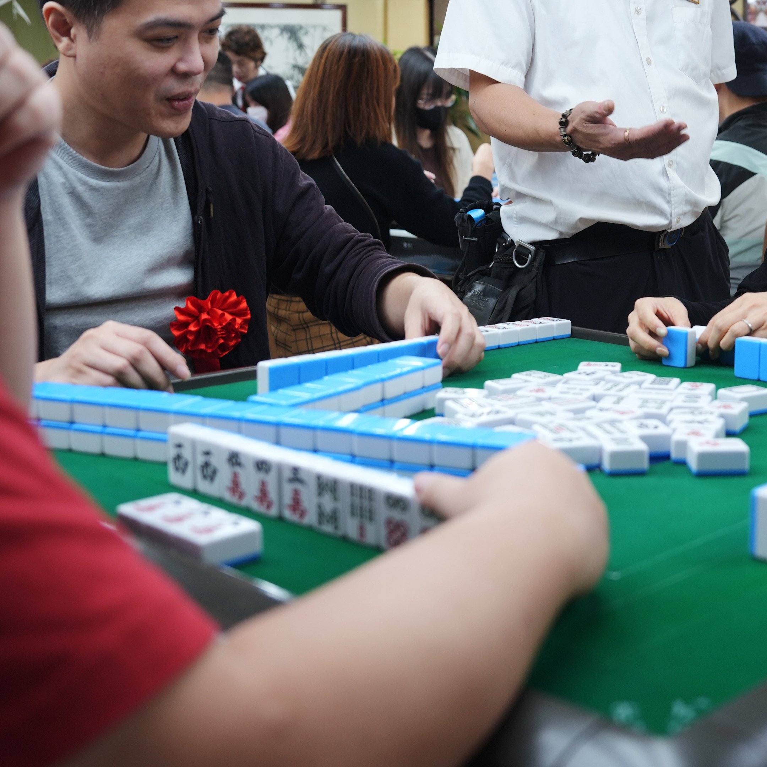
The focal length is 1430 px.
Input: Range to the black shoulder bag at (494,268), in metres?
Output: 2.534 metres
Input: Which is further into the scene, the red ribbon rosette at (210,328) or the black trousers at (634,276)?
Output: The black trousers
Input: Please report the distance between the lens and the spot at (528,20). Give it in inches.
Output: 95.7 inches
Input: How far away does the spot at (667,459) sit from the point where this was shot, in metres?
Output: 1.580 metres
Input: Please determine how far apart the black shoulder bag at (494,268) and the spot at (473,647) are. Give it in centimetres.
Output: 148.0 centimetres
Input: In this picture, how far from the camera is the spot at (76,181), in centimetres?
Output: 208.6 centimetres
